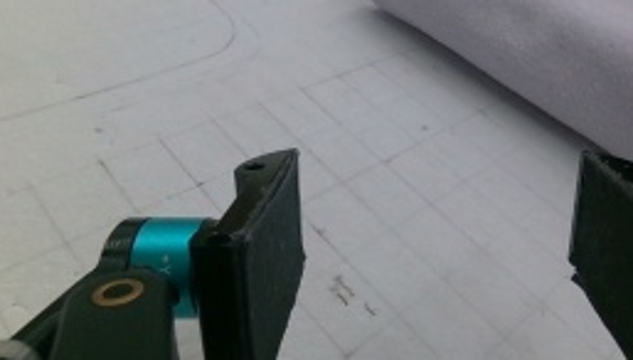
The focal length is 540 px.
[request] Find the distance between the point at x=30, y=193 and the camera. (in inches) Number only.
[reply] 6.4
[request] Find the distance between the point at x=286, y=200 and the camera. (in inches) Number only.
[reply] 3.8
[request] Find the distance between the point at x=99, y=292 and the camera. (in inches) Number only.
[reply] 2.8
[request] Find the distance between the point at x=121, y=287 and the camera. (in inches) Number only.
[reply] 2.9
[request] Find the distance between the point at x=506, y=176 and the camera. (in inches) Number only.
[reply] 7.7
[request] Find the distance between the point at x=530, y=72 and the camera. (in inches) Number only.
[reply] 8.3
